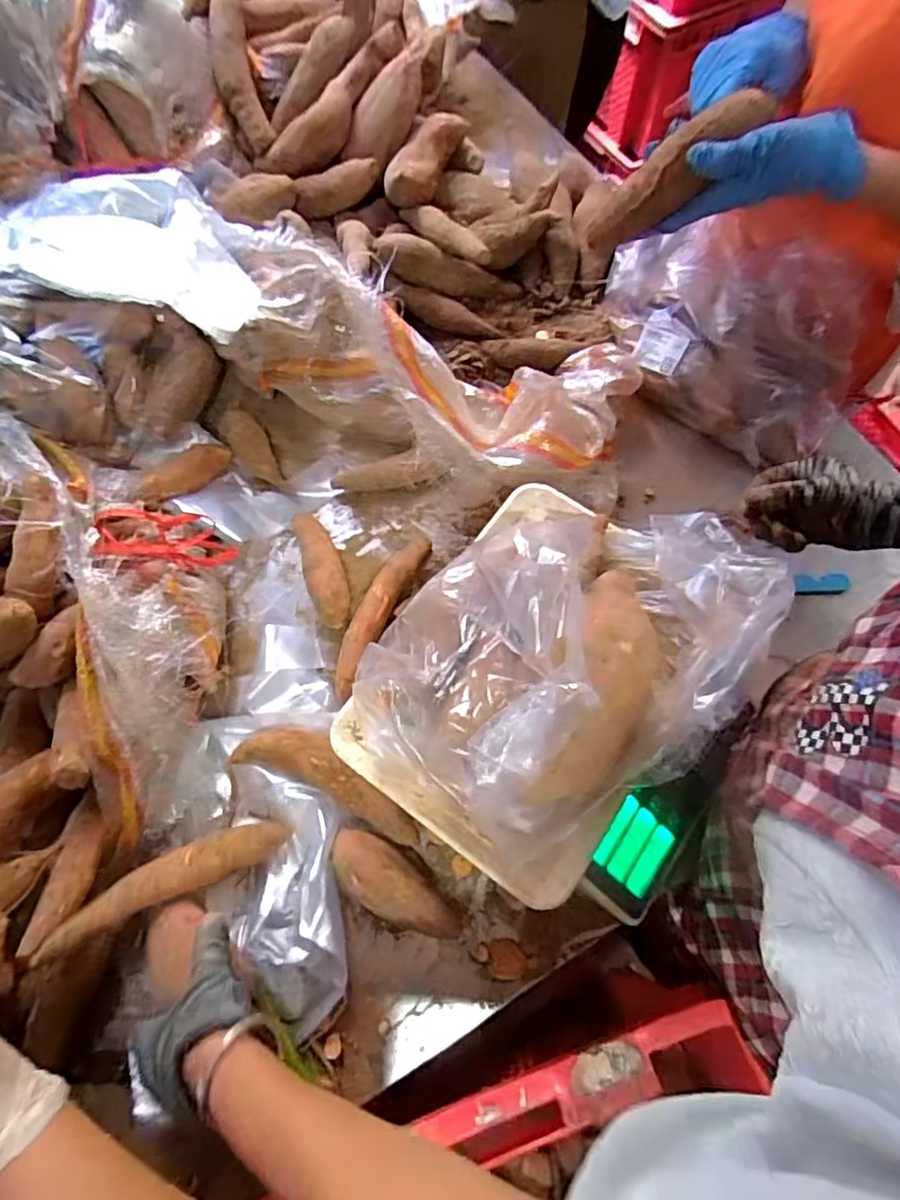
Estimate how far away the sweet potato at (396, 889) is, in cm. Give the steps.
Opposite edges: (333, 844), (458, 936)
Real size ≈ 12.9 cm
Apparent size = sqrt((458 - 333)^2 + (936 - 844)^2) = 155 px
Focal length ≈ 600 px
Distance = focal length * real size / apparent size = 600 * 12.9 / 155 = 49.9 cm
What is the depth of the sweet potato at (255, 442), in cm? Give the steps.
Opposite edges: (229, 408), (273, 486)
Real size ≈ 9.9 cm
Apparent size = sqrt((273 - 229)^2 + (486 - 408)^2) = 90 px
Distance = focal length * real size / apparent size = 600 * 9.9 / 90 = 66.0 cm
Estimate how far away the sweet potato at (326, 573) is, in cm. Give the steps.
Opposite edges: (308, 513), (340, 634)
Real size ≈ 12.9 cm
Apparent size = sqrt((340 - 308)^2 + (634 - 513)^2) = 125 px
Distance = focal length * real size / apparent size = 600 * 12.9 / 125 = 61.9 cm
